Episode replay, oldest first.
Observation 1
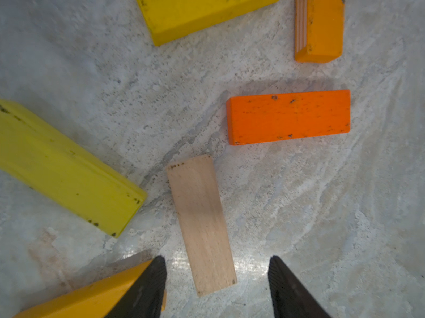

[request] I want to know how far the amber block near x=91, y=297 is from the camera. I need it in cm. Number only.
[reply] 11.1
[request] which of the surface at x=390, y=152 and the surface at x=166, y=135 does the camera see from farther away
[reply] surface at x=390, y=152
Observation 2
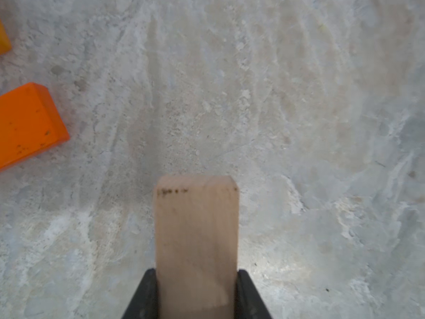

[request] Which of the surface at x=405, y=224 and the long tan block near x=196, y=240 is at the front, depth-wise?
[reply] long tan block near x=196, y=240
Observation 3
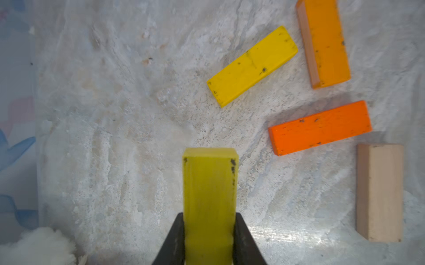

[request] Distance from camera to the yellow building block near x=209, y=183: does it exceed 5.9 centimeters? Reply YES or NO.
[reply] YES
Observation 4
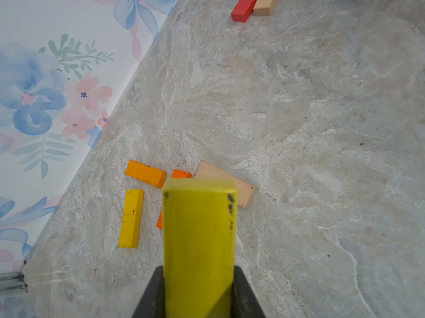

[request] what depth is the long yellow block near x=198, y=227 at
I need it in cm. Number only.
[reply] 7.3
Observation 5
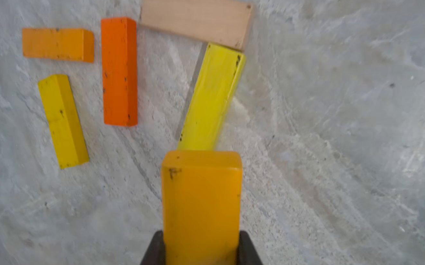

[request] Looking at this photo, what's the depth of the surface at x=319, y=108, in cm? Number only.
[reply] 15.6
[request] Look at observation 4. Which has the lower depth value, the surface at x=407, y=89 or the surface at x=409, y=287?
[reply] surface at x=409, y=287
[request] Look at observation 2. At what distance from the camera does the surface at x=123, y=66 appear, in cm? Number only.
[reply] 12.4
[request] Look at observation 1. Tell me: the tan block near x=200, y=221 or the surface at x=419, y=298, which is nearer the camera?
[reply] tan block near x=200, y=221
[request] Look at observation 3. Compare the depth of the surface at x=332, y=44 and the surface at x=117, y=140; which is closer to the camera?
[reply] surface at x=332, y=44
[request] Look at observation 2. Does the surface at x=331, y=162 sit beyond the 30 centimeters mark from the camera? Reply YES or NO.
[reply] NO
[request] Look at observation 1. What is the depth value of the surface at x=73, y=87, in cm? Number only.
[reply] 11.2
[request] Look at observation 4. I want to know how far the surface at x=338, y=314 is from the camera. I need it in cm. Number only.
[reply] 20.2
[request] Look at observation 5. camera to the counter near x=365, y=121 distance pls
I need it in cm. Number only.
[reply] 14.9
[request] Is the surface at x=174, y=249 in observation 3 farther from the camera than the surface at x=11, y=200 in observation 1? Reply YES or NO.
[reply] NO
